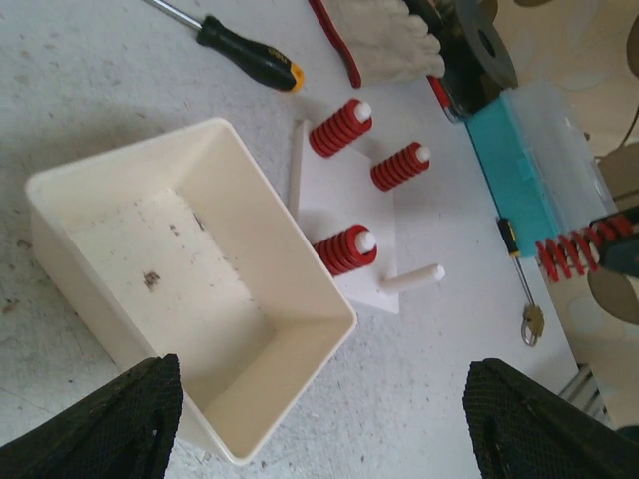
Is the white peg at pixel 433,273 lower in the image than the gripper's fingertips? no
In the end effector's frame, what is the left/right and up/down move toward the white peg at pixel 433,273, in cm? 8.2 centimeters right, then 8.1 centimeters down
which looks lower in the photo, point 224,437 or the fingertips point 224,437
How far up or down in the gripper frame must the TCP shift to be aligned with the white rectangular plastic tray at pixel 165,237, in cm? 3.1 centimeters down
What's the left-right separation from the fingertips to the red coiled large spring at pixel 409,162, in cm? 7.5 centimeters right
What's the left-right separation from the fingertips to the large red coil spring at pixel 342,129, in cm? 1.1 centimeters right
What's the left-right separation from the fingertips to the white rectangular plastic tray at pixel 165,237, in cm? 10.5 centimeters left
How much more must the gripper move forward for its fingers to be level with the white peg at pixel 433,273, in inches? roughly 7.7 inches
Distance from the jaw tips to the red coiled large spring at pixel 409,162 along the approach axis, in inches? roughly 11.6 inches
